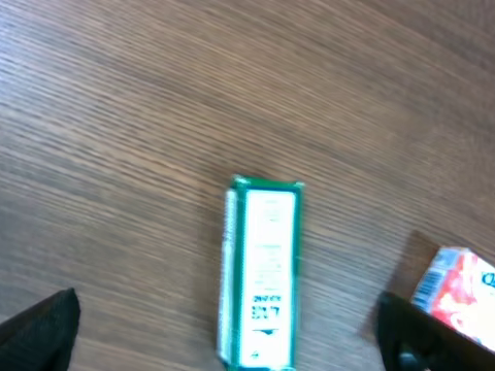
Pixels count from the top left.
Suppose the picture is rotated 270 degrees clockwise. Is the pink pack then in the top or bottom half?
top
Moving sideways, through which edge could the pink pack leave the frame only after the longer trip: left or right?
left
